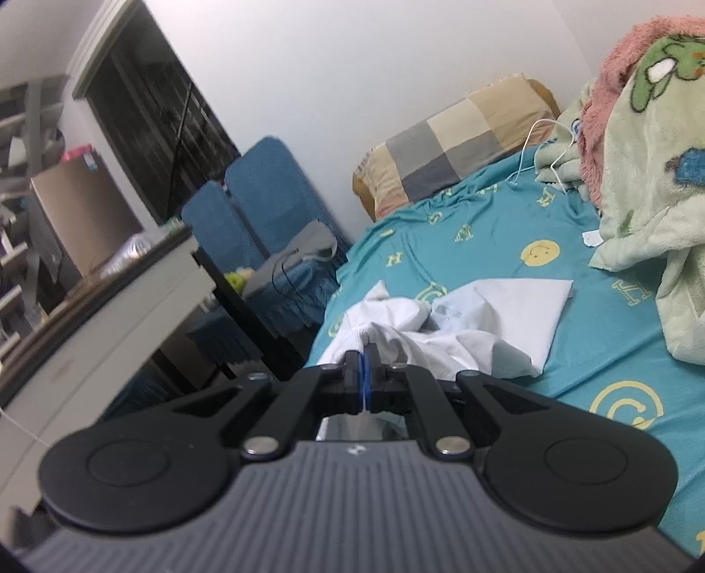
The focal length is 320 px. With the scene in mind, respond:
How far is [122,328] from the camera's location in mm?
594

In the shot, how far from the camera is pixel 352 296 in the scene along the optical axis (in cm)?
72.9

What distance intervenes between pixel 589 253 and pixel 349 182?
111.8 cm

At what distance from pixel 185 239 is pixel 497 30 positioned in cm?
132.5

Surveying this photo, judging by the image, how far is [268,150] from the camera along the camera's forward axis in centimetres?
137.7

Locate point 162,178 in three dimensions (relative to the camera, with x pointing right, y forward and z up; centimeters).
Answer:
(-120.9, 171.6, 57.4)

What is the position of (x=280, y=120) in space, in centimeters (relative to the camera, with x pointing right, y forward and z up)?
(-34.3, 132.0, 66.6)

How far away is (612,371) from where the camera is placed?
0.769ft

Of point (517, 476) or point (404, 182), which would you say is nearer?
point (517, 476)

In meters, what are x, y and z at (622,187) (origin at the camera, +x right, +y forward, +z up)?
(0.339, 0.309, 0.108)

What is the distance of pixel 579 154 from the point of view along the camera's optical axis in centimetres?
48.6

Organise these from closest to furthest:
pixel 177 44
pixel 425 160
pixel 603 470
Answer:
pixel 603 470
pixel 425 160
pixel 177 44

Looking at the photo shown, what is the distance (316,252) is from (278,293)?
20.6 cm

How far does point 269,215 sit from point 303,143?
370 millimetres

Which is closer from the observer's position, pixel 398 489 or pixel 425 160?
pixel 398 489

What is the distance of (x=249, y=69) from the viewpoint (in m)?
1.216

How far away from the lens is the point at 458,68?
1043mm

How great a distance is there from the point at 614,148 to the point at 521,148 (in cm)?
59.6

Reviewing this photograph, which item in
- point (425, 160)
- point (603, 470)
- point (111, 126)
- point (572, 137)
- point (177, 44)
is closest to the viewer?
point (603, 470)

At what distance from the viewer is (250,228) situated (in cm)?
152.4

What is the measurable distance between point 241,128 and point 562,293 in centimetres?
148.1

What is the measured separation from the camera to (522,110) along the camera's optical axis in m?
0.865
